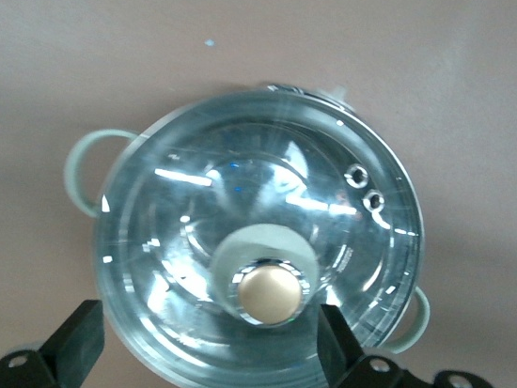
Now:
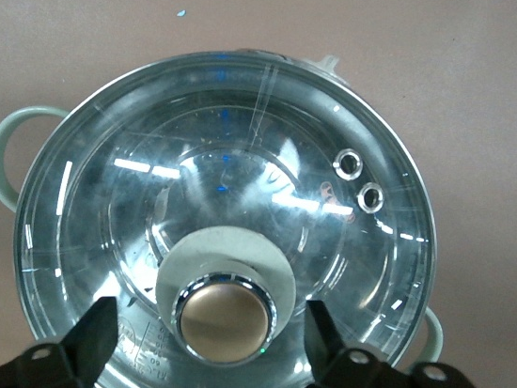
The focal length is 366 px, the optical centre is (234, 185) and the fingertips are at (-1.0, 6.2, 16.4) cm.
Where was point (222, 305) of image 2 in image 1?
[269, 281]
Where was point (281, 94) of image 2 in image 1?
[295, 118]
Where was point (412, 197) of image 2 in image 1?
[404, 198]
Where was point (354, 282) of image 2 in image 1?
[359, 266]
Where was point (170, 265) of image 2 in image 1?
[224, 254]
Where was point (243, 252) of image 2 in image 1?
[279, 242]
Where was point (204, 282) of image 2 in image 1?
[254, 265]
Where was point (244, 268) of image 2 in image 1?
[282, 255]
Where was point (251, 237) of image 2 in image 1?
[285, 231]
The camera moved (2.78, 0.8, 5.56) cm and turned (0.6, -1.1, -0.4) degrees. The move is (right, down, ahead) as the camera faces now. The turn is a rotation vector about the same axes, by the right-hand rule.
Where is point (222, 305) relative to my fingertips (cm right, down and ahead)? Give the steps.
Match in image 1: (269, 281)
Lens distortion: small
With the camera's turn undone = (269, 281) rotated by (-0.6, 1.1, 0.4) degrees = (276, 286)
Parallax in x = 276 − 222 = 54 px
Pixels from centre = 276 − 234 = 42 px
Depth = (focal length × move right − pixels from centre × move ahead) ÷ parallax = (366 × 2.78 − 42 × 5.56) ÷ 54 = (1017.48 − 233.52) ÷ 54 = 783.96 ÷ 54 = 14.5 cm
Right of the camera = (x − centre x) × depth ÷ focal length = (222 − 234) × 14.5 ÷ 366 = -0.5 cm
Down from the camera = (y − centre y) × depth ÷ focal length = (305 − 185) × 14.5 ÷ 366 = 4.8 cm
Offset = (right, down, depth) − fingertips = (-0.5, 4.8, 14.5) − (-1.0, 6.2, 16.4) = (0.5, -1.4, -1.9) cm
Is that point where the fingertips would close? maybe
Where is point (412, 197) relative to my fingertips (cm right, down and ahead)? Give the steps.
Match in image 1: (404, 198)
Lens distortion: small
With the camera's turn undone = (404, 198) rotated by (-0.6, 1.1, 0.4) degrees = (413, 203)
Parallax in y = 203 − 197 = 6 px, too small to triangulate
Estimated depth ≈ 19.4 cm
Right of the camera = (x − centre x) × depth ÷ focal length = (412 − 234) × 19.4 ÷ 366 = 9.4 cm
Down from the camera = (y − centre y) × depth ÷ focal length = (197 − 185) × 19.4 ÷ 366 = 0.6 cm
Offset = (right, down, depth) − fingertips = (9.4, 0.6, 19.4) − (-1.0, 6.2, 16.4) = (10.4, -5.6, 3.0) cm
Is that point where the fingertips would close? no
